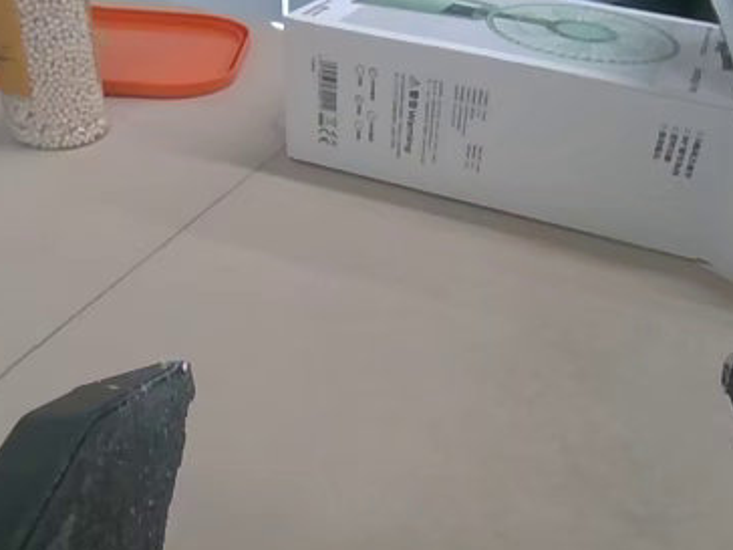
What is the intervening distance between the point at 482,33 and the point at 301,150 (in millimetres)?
119

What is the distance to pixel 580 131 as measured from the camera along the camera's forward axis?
0.398 m

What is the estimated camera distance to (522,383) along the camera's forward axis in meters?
0.312

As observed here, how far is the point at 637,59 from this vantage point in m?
0.415

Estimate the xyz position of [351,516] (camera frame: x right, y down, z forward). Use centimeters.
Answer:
(-0.5, 7.8, 25.0)

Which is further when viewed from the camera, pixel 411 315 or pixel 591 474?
pixel 411 315

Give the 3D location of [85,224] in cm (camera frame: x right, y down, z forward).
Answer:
(-13.8, -2.4, 40.2)

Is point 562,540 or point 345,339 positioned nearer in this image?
point 562,540

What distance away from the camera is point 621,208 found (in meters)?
0.404

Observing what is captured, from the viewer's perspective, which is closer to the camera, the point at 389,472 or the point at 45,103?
the point at 389,472

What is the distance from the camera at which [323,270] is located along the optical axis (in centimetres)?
37.5

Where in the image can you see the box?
(522, 135)

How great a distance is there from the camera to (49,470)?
6.8cm

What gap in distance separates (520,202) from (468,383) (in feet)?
0.479

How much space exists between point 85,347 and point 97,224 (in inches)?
3.99

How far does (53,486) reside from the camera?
0.216 feet

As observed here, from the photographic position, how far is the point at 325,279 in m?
0.369

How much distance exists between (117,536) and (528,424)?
0.234 m
